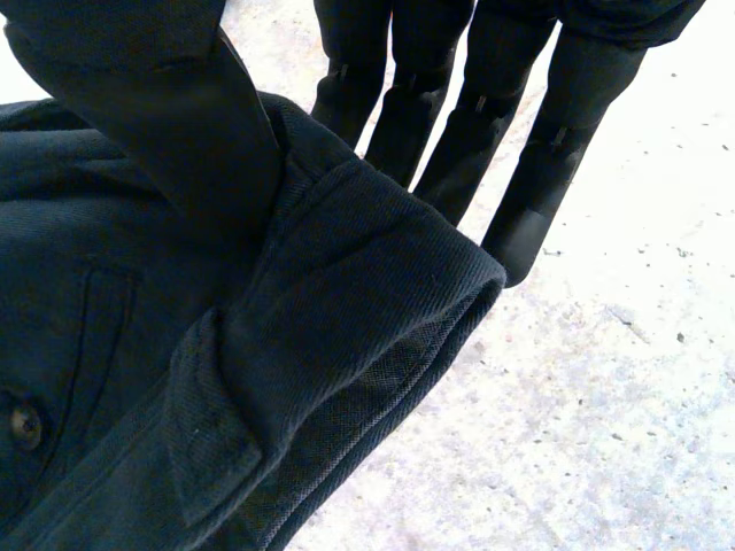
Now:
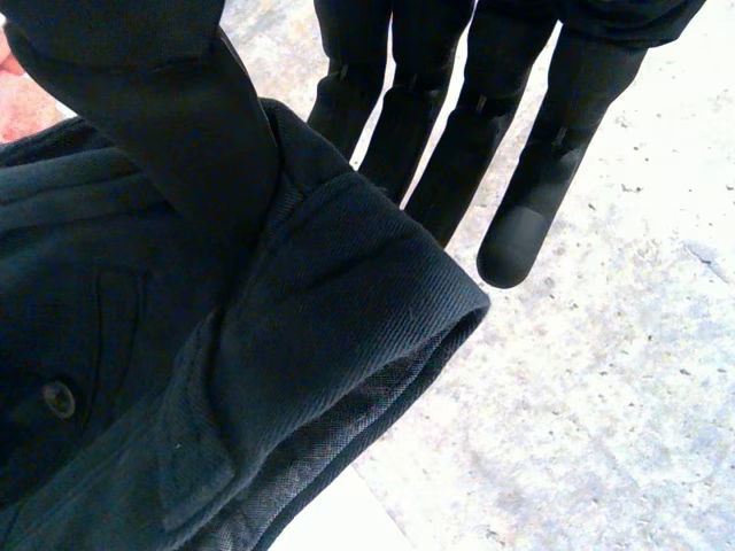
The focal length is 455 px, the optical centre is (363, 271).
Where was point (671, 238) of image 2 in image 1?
[592, 300]
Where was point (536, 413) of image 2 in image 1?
[473, 488]
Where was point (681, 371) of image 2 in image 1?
[613, 436]
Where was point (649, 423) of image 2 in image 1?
[587, 493]
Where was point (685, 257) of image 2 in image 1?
[607, 319]
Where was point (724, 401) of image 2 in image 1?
[656, 466]
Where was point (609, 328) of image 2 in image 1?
[540, 394]
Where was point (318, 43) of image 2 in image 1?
hidden
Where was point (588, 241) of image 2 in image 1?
[515, 305]
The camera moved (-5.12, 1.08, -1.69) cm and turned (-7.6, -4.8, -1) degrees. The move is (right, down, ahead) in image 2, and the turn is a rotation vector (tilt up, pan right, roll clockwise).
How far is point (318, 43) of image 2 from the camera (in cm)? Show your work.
Match in image 1: hidden, so can't triangulate
Depth by eye ≈ 77.6 cm
